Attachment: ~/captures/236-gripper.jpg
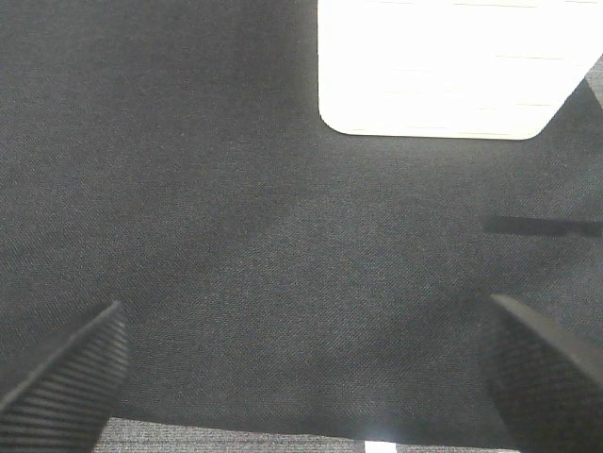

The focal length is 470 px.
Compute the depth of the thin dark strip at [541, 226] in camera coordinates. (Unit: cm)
39.1 centimetres
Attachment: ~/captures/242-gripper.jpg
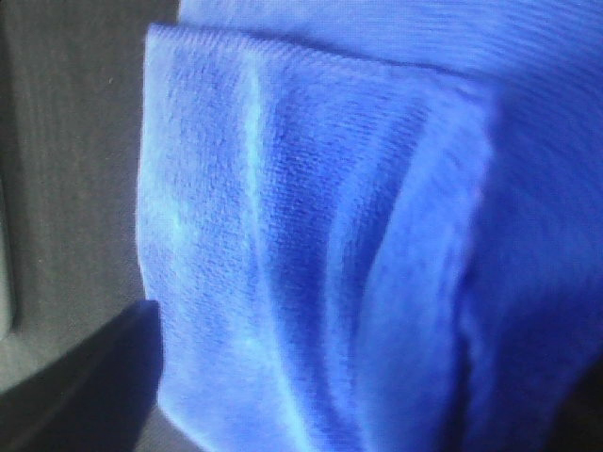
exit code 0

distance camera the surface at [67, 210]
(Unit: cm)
26.9 centimetres
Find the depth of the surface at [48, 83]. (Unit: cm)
25.0 centimetres
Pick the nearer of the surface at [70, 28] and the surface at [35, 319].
the surface at [70, 28]
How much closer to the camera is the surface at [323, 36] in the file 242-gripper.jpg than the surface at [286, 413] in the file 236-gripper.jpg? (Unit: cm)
17.9 centimetres
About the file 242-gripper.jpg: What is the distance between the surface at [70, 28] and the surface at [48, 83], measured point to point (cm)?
4.2 centimetres
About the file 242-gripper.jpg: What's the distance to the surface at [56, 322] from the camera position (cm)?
31.7 centimetres
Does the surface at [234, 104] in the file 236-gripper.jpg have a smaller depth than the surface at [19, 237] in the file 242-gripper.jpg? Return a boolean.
false
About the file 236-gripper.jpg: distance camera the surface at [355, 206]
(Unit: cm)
39.8 centimetres
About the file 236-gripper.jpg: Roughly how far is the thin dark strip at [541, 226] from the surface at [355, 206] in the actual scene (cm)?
15.3 centimetres
